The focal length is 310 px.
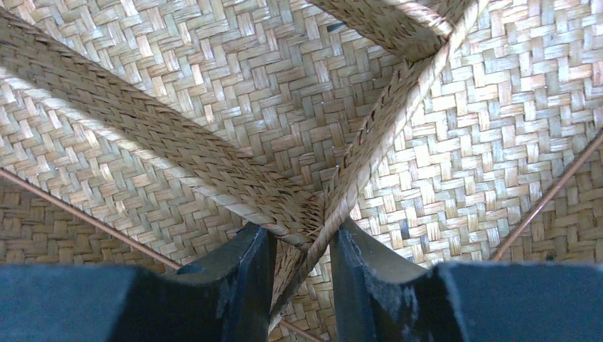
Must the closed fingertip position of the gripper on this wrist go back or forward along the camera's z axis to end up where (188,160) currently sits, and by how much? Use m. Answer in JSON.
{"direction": "back", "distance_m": 0.028}

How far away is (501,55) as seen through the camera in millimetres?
158

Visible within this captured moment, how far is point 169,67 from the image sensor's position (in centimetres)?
16.4

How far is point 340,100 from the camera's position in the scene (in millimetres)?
160

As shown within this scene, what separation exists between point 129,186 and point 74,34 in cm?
8.7

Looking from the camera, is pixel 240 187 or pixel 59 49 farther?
pixel 59 49

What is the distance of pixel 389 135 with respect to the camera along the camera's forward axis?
0.338 ft

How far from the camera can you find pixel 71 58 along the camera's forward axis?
15.7cm

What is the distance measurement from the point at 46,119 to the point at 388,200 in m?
0.200

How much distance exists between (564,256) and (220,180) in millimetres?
194

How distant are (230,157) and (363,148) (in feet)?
0.213

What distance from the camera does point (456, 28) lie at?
0.097 m

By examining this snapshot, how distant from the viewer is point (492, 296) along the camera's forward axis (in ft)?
0.105

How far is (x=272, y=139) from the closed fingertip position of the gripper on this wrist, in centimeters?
4.4

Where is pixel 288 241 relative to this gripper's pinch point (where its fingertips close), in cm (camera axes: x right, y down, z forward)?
(-0.4, 0.3, -5.2)

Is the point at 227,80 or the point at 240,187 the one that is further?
the point at 227,80

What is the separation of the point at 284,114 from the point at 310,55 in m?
0.032

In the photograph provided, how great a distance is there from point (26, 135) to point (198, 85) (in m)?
0.105

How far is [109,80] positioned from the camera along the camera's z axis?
156mm

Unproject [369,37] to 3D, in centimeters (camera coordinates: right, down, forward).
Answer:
(3.2, -6.7, 14.9)

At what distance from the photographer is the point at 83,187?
0.176 m

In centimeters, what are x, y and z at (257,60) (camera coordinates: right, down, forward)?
(-2.4, -5.9, 16.0)

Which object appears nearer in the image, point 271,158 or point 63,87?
point 63,87

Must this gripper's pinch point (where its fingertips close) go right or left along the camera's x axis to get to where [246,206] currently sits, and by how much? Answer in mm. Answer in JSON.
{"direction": "left", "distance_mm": 20}

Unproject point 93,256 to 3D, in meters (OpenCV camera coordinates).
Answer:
(-0.112, 0.043, 0.161)
